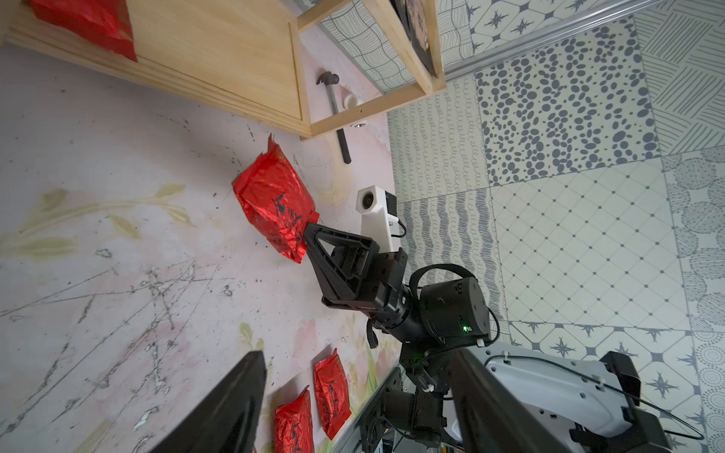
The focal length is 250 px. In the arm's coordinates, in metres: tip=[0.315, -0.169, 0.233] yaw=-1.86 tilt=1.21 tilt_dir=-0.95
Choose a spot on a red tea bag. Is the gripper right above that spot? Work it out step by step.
Red tea bag: at (293, 416)
Spot straight below the gripper: (123, 343)
Gap right in the picture ~ 0.183 m
Gap up in the picture ~ -0.085 m
Picture right, in the arm's axes = (cos(yaw), sin(yaw)) = (cos(-1.86), sin(-1.86)) = (-0.285, -0.958)
Picture up, in the arm's axes = (-sin(yaw), cos(yaw)) = (0.958, -0.285)
Move = gap right * picture right + gap up * picture up = 0.183 * (-0.285, -0.958) + (-0.085) * (0.958, -0.285) = (-0.134, -0.151) m
New position = tip + move = (0.315, -0.169) + (-0.134, -0.151) = (0.181, -0.320) m
Distance to move = sqrt((-0.134)**2 + (-0.151)**2) = 0.202 m
Lined up (within 0.02 m)? 0.202 >= 0.02, so no
